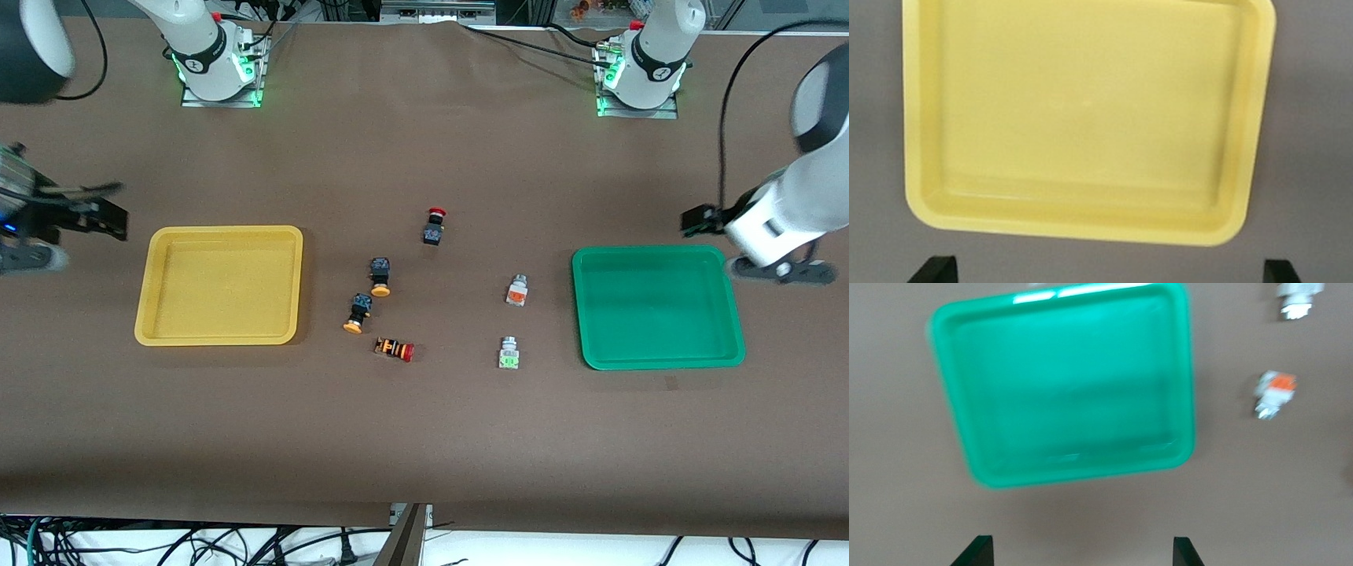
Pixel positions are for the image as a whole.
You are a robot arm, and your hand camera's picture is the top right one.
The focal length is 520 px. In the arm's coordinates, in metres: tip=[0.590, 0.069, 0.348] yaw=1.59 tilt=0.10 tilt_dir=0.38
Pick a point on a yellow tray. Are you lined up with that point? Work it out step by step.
Yellow tray: at (921, 96)
Where the gripper would land: (1124, 71)
Offset right in the picture ≈ -0.188 m
Offset up in the picture ≈ -0.015 m
Picture right, in the arm's axes = (cos(yaw), sin(yaw)) = (cos(1.59), sin(1.59)) = (-0.019, 1.000)
Picture up, in the arm's axes = (-sin(yaw), cos(yaw)) = (-1.000, -0.019)
Move = offset right × picture right + offset up × picture up = -0.188 × (-0.019, 1.000) + (-0.015) × (-1.000, -0.019) = (0.019, -0.188) m
New position = tip + move = (0.590, 0.069) + (0.019, -0.188) = (0.609, -0.119) m
Distance to move = √(0.019² + (-0.188)²) = 0.189 m
Lined up (within 0.02 m)? 0.189 ≥ 0.02, so no
